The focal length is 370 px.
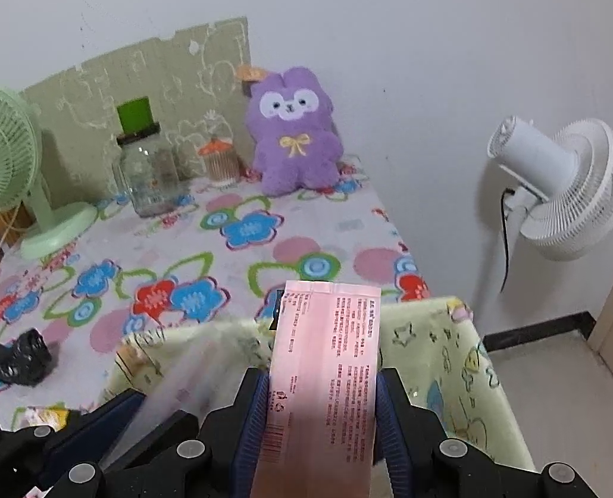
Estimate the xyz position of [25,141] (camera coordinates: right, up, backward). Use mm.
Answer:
(-403, 167, -397)

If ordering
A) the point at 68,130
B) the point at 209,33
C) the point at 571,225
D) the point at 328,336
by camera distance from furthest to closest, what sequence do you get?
the point at 68,130 > the point at 209,33 > the point at 571,225 > the point at 328,336

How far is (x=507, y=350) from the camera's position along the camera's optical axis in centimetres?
107.5

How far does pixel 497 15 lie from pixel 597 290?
0.943 meters

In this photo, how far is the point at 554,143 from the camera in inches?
20.18

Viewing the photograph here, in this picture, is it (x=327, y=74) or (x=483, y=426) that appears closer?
(x=483, y=426)

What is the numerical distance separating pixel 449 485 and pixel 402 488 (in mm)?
11

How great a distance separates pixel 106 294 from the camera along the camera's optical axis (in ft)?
1.297

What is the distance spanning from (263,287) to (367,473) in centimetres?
28.0

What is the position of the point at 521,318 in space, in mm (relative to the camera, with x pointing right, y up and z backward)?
(666, -201, -985)

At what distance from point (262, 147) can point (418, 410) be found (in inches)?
19.55

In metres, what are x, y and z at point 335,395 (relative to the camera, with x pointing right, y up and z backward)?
(0.009, -0.047, -0.112)

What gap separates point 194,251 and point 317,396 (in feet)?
1.191

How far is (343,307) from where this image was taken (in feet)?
0.438

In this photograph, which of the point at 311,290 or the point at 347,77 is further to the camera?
the point at 347,77

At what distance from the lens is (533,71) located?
0.585 meters

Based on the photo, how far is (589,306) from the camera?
990 millimetres

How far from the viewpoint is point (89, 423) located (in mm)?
102

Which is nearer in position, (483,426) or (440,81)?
(483,426)

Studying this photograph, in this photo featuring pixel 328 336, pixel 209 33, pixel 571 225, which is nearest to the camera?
pixel 328 336

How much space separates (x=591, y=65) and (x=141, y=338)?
3.104ft

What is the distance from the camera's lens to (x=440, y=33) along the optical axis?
0.553 meters

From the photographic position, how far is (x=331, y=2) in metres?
0.520
